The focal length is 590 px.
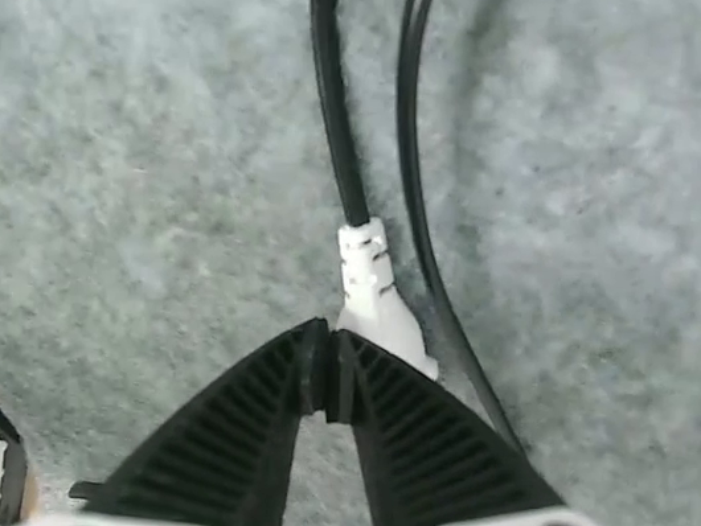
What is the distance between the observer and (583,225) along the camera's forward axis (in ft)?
0.358

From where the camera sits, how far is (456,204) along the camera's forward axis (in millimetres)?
114

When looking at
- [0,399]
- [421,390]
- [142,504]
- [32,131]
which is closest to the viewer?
[142,504]

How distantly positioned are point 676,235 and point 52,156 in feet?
0.421

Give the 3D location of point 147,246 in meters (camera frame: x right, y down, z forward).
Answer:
(-0.046, -0.004, 0.140)

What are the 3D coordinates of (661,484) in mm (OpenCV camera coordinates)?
(71, 51, 135)

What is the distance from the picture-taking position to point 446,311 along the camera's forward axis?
0.121m

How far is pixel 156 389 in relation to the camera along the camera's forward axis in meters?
0.164

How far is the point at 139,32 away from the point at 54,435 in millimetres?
130

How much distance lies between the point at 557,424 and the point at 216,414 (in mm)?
79

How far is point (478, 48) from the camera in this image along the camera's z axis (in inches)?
3.88

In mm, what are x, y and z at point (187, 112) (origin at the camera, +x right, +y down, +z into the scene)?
(-32, -30, 119)

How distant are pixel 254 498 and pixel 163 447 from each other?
1.6cm

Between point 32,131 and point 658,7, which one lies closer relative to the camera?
point 658,7

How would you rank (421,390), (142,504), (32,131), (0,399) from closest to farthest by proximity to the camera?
1. (142,504)
2. (421,390)
3. (32,131)
4. (0,399)

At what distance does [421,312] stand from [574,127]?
0.165 ft

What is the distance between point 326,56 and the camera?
0.342 ft

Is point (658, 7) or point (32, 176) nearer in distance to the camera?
point (658, 7)

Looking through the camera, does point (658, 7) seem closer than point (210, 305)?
Yes

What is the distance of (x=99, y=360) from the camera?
0.538 ft

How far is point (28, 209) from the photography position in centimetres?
14.3

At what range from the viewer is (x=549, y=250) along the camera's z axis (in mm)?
114

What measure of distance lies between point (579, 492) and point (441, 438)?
6.9 centimetres
